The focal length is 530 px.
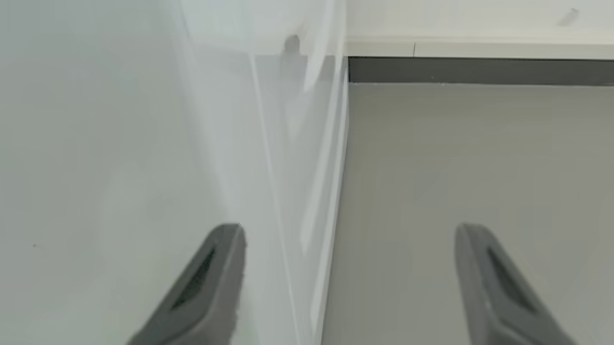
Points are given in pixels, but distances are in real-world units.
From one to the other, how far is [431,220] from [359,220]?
0.281 ft

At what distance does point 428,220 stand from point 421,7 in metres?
0.324

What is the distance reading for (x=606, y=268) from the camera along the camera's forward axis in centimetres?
54.2

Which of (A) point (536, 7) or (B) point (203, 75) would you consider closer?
(B) point (203, 75)

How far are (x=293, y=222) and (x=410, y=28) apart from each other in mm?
540

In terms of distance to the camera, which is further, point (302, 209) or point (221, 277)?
point (302, 209)

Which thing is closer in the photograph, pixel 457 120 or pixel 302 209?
pixel 302 209

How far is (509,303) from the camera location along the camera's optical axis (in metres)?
0.085

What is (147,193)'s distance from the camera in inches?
7.53

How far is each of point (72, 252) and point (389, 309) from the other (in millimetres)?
374

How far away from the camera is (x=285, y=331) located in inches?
12.52

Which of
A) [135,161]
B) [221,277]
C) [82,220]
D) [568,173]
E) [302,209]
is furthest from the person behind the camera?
[568,173]

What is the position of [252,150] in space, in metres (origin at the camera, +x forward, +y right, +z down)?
(0.228, -0.023, -0.009)

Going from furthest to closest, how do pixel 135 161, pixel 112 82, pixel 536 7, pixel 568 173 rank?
pixel 536 7 → pixel 568 173 → pixel 135 161 → pixel 112 82

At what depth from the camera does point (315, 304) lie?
449 millimetres

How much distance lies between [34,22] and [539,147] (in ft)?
2.199

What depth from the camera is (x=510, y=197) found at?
63.5 cm

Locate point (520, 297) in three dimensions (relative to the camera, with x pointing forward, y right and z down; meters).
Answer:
(0.086, 0.036, 0.021)

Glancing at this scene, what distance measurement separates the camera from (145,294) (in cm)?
23.6

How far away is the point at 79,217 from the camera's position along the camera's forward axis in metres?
0.205

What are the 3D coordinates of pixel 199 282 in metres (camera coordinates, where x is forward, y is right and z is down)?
(0.094, -0.019, 0.019)

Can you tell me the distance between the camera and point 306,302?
1.301ft

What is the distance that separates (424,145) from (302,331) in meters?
0.410
